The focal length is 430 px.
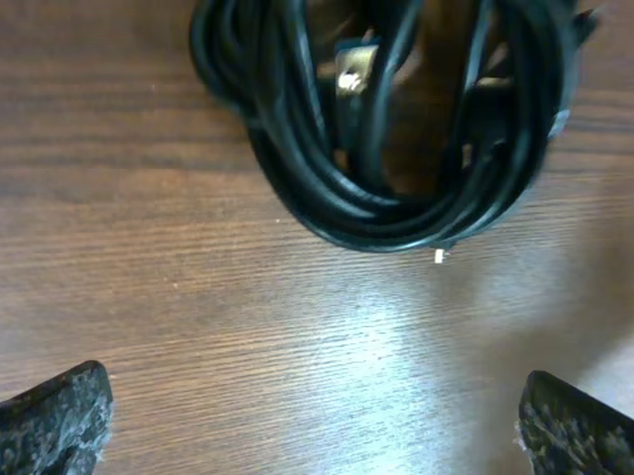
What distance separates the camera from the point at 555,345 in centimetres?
22.4

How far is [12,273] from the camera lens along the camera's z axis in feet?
0.453

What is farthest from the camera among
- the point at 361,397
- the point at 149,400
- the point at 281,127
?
the point at 361,397

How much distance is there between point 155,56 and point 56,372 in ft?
0.372

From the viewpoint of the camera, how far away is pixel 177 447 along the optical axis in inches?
6.86

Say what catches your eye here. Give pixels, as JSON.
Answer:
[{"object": "cables", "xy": [369, 137]}]

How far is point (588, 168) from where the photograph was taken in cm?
19.6

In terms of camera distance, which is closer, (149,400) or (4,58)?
(4,58)

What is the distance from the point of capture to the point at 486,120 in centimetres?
14.7

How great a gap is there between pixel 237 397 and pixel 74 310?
7.1 centimetres

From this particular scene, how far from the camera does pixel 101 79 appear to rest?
0.130m

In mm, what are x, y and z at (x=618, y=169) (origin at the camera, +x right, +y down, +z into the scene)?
(145, -33, 202)

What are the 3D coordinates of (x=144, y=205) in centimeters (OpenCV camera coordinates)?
(-5.8, -1.1, 14.4)

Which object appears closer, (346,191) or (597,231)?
(346,191)

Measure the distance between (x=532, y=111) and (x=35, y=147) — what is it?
157 millimetres

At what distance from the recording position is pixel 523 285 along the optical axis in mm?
205

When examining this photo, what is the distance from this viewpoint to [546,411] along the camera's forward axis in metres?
0.086

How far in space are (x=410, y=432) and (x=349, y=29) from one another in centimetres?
18.3
